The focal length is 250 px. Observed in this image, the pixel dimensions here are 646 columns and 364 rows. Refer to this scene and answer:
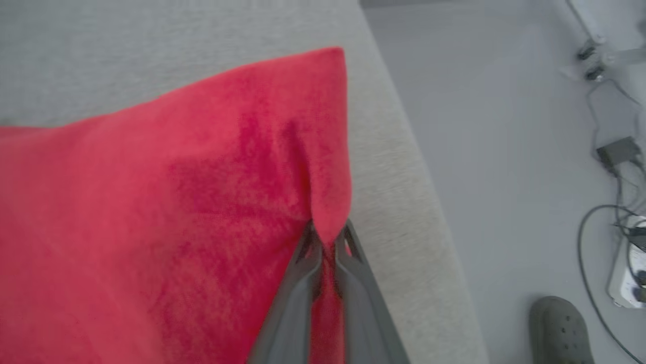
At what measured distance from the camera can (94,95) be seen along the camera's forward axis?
17.3 centimetres

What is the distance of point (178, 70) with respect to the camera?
18.5 centimetres

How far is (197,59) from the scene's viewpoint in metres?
0.18

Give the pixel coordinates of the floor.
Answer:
(479, 127)
